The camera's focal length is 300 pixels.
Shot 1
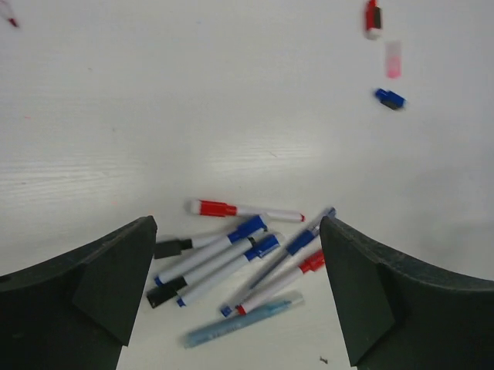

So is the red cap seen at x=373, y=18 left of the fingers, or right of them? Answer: Hmm, right.
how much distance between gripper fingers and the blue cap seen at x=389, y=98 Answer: Something like 26.6 centimeters.
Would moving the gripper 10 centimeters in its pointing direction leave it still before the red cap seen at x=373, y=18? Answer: yes
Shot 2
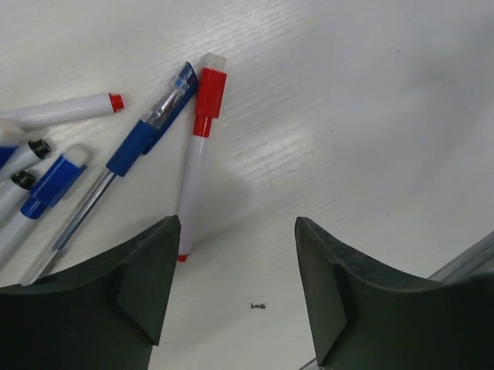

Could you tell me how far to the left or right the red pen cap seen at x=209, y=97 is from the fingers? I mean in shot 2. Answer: 1.4 centimeters to the left, more or less.
